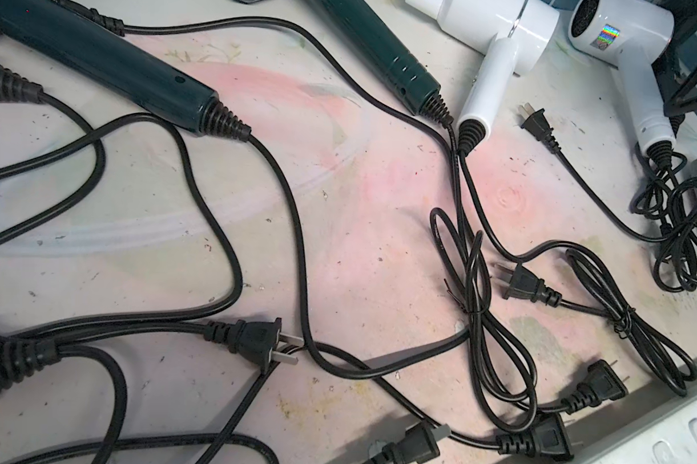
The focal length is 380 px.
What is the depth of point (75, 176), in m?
0.230
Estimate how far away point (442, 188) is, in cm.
32.3
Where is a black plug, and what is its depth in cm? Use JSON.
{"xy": [544, 440], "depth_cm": 23.8}
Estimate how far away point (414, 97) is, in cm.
33.7
